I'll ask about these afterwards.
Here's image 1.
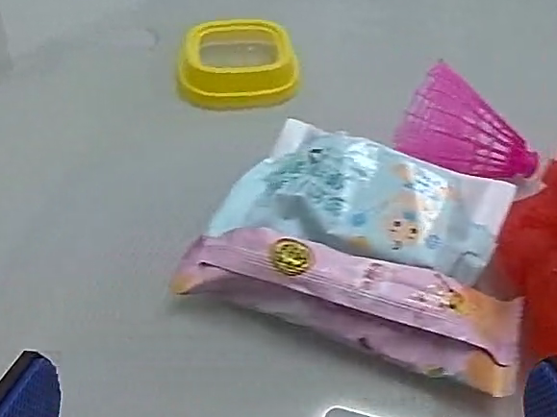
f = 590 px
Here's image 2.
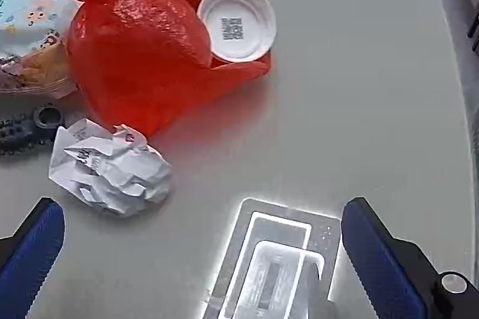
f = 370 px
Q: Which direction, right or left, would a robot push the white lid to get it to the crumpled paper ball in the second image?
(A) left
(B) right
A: A
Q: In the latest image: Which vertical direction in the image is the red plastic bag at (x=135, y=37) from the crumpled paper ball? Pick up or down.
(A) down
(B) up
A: B
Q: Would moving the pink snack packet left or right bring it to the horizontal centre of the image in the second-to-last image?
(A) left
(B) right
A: A
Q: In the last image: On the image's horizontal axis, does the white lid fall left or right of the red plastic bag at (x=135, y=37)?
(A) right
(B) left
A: A
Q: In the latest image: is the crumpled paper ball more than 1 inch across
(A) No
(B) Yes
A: B
